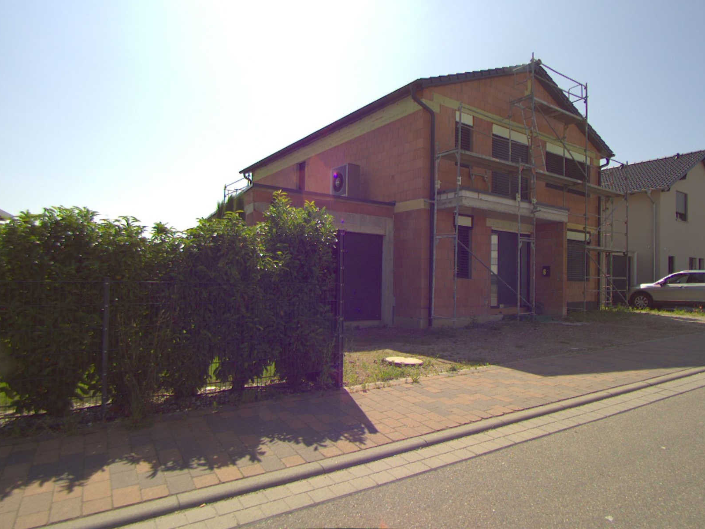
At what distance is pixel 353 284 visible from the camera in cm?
1165

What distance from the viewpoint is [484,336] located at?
10.1m

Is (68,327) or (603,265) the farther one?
(603,265)

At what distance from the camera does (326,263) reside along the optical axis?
5.41m

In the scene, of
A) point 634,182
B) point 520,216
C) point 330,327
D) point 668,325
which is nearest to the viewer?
point 330,327

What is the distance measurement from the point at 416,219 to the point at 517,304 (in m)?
5.03

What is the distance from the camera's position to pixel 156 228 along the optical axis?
187 inches

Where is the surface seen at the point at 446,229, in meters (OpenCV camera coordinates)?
(2.56, -0.93, 11.92)

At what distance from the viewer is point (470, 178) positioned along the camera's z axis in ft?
40.9

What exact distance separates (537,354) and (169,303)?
19.5 ft

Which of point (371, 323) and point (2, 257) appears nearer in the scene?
point (2, 257)

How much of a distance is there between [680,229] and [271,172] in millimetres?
20507

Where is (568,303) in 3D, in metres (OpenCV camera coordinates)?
(7.15, 1.25, 14.39)

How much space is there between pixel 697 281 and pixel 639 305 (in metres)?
2.57

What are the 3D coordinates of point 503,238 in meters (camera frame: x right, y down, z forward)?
(4.69, -0.76, 13.47)

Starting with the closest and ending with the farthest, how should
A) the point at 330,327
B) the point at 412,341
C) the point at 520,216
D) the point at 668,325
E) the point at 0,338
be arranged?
the point at 0,338 → the point at 330,327 → the point at 412,341 → the point at 668,325 → the point at 520,216

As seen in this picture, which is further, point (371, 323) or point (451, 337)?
point (371, 323)

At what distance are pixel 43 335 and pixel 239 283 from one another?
1.81m

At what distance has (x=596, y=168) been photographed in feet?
49.3

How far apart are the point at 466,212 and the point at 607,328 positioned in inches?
180

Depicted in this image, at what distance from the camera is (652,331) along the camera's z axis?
1060 cm

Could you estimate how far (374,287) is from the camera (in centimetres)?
1210

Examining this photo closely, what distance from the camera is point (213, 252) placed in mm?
4674
